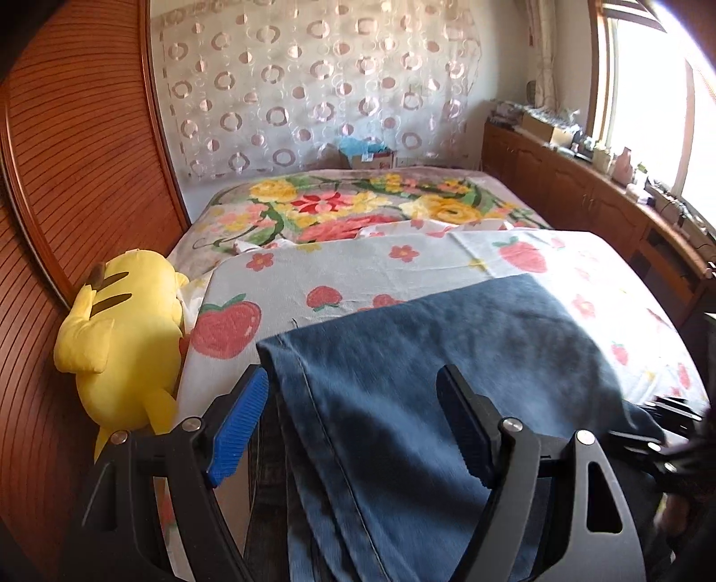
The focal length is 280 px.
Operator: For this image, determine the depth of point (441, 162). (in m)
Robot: 1.85 m
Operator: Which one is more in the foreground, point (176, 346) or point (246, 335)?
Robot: point (246, 335)
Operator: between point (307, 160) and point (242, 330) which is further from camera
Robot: point (307, 160)
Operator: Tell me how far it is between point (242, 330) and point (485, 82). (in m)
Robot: 2.34 m
